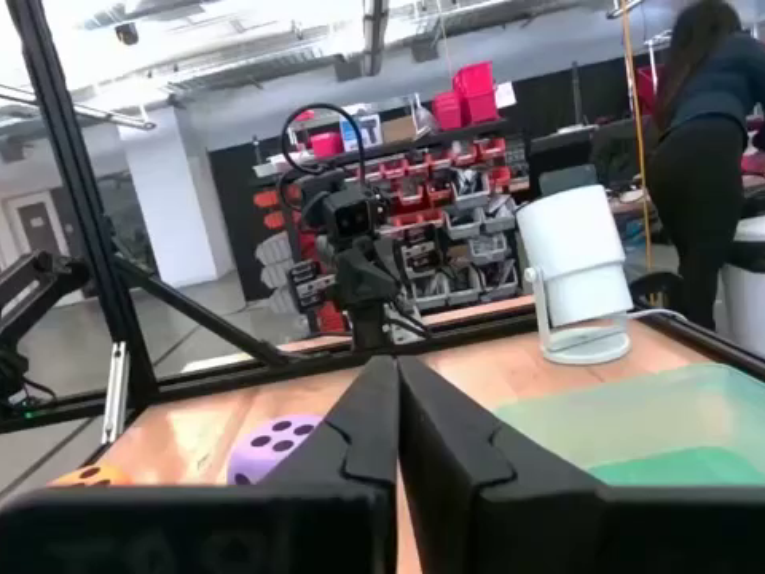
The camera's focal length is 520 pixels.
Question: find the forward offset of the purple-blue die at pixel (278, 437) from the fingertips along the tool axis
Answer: 0.253 meters.

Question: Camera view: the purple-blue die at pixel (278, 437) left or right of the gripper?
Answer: Left.

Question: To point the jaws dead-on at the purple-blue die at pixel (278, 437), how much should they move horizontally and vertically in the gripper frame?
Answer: Left: 0.063 meters, down: 0.204 meters.

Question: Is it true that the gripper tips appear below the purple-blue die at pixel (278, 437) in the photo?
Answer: No.

